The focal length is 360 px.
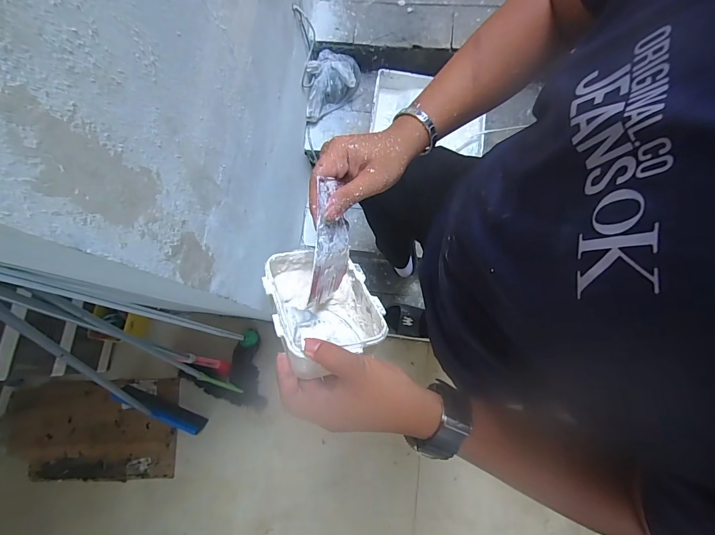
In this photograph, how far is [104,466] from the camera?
1.46m

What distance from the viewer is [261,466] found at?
1.52 meters

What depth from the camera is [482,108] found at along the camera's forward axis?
15.96 inches

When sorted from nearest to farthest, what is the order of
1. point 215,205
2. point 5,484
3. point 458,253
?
1. point 458,253
2. point 215,205
3. point 5,484

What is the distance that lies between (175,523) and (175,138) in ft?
5.09

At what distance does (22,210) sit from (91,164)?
9.4 cm

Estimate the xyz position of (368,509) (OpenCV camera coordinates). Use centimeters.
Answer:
(4.3, 97.6, 146.6)

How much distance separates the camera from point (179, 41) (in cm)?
52.2

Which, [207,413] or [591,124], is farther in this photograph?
[207,413]

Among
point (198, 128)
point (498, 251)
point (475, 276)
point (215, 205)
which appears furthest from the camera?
point (215, 205)

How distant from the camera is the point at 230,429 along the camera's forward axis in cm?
154.5

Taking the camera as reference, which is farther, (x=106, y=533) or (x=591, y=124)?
(x=106, y=533)

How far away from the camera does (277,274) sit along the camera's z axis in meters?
0.41

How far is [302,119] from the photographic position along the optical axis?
3.819 feet

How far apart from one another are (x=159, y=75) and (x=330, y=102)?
77.7 centimetres

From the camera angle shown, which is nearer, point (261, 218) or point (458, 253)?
point (458, 253)

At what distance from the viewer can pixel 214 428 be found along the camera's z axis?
1527 millimetres

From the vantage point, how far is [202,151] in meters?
0.61

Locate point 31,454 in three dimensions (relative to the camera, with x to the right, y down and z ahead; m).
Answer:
(-1.314, 0.752, 1.463)

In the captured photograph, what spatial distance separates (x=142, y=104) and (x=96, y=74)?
71mm

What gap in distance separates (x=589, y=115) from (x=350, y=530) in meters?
1.67

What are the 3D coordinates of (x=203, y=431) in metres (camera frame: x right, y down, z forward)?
(-0.638, 0.678, 1.505)

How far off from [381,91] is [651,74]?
1112 millimetres
